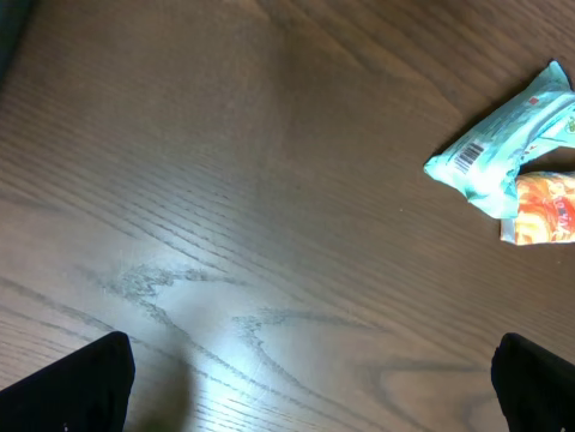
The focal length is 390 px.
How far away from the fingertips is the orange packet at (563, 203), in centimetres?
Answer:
27.5
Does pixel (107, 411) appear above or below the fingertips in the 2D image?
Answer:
below
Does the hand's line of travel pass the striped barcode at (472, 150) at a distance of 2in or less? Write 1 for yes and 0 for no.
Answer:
0
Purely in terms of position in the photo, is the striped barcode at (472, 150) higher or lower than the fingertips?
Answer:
higher
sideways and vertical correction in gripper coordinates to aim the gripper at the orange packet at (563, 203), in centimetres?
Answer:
18.9 right, 4.6 down
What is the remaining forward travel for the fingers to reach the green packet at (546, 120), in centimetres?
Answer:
19.3
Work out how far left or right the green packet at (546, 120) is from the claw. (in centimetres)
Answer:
15.9 right
